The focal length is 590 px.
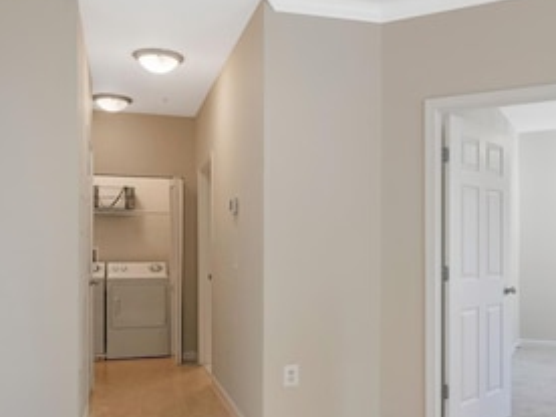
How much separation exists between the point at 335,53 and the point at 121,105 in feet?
8.48

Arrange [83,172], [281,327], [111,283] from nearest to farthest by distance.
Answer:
[281,327] < [83,172] < [111,283]

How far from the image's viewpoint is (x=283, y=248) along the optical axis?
3.29 metres

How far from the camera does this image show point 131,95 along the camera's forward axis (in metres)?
5.51

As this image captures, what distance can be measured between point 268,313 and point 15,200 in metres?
1.50

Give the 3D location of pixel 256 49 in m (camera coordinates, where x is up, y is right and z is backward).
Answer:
(0.91, -0.12, -3.51)

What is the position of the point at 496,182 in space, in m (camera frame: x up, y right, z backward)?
(0.16, 1.43, -3.82)

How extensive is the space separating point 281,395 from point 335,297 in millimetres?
632

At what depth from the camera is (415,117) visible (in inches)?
133

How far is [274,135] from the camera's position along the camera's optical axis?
3323 mm

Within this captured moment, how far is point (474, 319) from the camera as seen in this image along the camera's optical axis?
3.51 meters

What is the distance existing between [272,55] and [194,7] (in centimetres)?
59

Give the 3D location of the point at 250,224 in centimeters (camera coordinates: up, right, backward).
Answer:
(-11, -16, -358)

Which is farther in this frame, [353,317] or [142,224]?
[142,224]

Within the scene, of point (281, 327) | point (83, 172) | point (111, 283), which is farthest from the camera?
point (111, 283)

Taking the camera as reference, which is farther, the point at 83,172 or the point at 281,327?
the point at 83,172

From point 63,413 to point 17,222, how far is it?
1.08 m

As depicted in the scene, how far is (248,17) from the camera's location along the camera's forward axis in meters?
3.69

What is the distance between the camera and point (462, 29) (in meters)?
3.28

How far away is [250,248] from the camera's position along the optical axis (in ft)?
11.7

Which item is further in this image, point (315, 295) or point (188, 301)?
point (188, 301)

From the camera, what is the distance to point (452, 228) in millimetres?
3349

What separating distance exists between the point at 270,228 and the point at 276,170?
0.33 m
